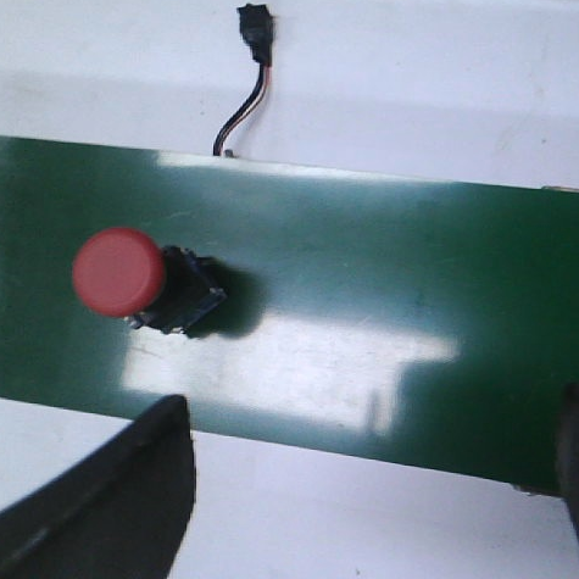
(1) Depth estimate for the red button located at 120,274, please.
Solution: 23.6 cm
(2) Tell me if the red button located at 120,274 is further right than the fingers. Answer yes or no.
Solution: no
